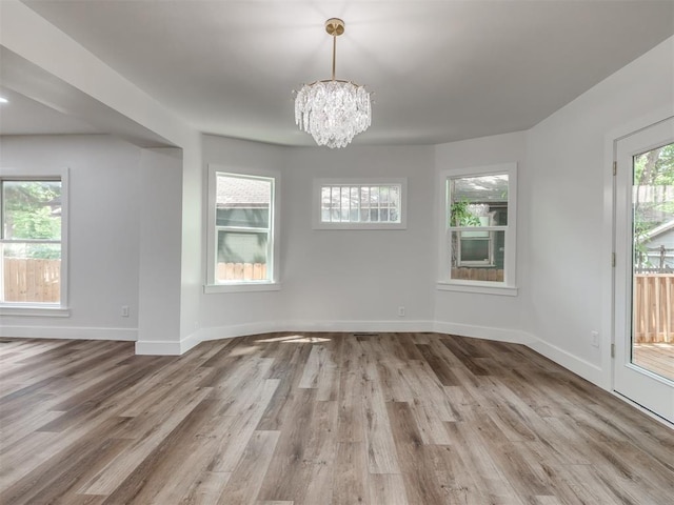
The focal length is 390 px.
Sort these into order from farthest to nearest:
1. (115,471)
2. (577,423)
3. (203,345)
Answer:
(203,345) → (577,423) → (115,471)

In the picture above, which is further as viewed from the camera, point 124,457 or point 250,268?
point 250,268

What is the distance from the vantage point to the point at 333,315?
17.5 ft

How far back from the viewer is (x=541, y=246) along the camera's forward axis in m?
4.30

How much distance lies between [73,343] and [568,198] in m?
5.71

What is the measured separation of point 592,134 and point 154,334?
4.72 meters

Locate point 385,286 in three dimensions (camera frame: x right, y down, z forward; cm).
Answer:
(67, 47, 530)

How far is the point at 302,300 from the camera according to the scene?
17.4 ft

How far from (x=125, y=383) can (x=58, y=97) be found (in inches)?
90.3

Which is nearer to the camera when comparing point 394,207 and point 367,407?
point 367,407

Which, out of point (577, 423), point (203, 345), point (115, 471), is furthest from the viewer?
point (203, 345)

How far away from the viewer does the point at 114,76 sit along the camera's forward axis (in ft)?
9.83

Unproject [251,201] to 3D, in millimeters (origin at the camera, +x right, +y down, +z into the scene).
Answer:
(-1139, -678, 5125)

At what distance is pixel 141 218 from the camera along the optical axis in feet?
13.8

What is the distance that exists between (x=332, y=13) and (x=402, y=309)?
12.7 feet

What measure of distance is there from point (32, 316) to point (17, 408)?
8.64 feet

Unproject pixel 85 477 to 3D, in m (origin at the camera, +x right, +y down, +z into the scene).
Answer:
(-1.27, 1.14, 1.96)

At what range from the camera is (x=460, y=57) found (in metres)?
2.76

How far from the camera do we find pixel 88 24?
2371 millimetres

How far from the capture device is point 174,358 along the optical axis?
159 inches

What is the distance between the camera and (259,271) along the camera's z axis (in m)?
5.18

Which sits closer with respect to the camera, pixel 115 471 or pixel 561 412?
pixel 115 471

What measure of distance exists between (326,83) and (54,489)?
8.48 ft
